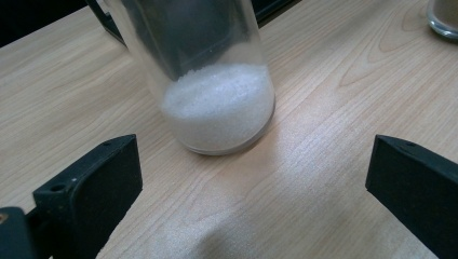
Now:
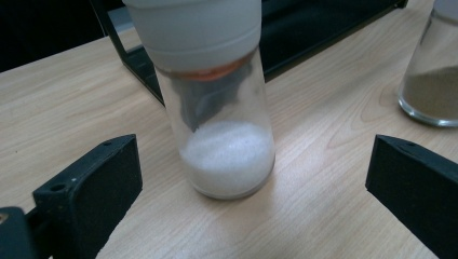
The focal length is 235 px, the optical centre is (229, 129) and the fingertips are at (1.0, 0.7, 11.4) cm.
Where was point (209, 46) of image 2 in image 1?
out of view
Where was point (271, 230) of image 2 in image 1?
[276, 185]
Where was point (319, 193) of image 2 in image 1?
[332, 138]
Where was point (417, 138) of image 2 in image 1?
[455, 62]
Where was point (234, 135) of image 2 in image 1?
[222, 76]
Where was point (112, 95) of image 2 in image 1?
[95, 62]
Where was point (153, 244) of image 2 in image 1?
[141, 212]
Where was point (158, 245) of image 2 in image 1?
[146, 213]
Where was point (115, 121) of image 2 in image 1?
[97, 88]
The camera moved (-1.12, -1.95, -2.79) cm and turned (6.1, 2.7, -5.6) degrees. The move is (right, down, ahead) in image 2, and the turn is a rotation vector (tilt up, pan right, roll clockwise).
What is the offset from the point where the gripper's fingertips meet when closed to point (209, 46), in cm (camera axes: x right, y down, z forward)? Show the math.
Match in image 1: out of view, so can't triangulate
Estimated depth ≈ 9.0 cm
Right of the camera = (x - centre x) · depth / focal length = (209 - 229) · 9.0 / 235 = -0.8 cm
Down from the camera = (y - centre y) · depth / focal length = (46 - 129) · 9.0 / 235 = -3.2 cm
Offset = (right, down, depth) - fingertips = (-0.8, -3.2, 9.0) - (1.0, 0.7, 11.4) = (-1.8, -3.9, -2.4) cm
Between the fingers? no
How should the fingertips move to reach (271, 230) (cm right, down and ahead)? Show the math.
Match in image 1: (276, 185)
Lens distortion: small
Corrected for the turn = (276, 185) rotated by (-6.1, -2.7, 5.6) degrees = (259, 216)
Shift in y = 216 - 230 = -14 px
Pixels from centre = 216 - 129 = 87 px
Depth = (focal length · move down - pixels from centre · move ahead) / shift = (235 · (-1.95) - 87 · (-2.79)) / (-14) = (-458.25 - (-242.73)) / (-14) = -215.52 / (-14) = 15.4 cm
Right of the camera = (x - centre x) · depth / focal length = (271 - 229) · 15.4 / 235 = 2.8 cm
Down from the camera = (y - centre y) · depth / focal length = (230 - 129) · 15.4 / 235 = 6.6 cm
Offset = (right, down, depth) - fingertips = (2.8, 6.6, 15.4) - (1.0, 0.7, 11.4) = (1.8, 5.9, 4.0) cm
Between the fingers? no
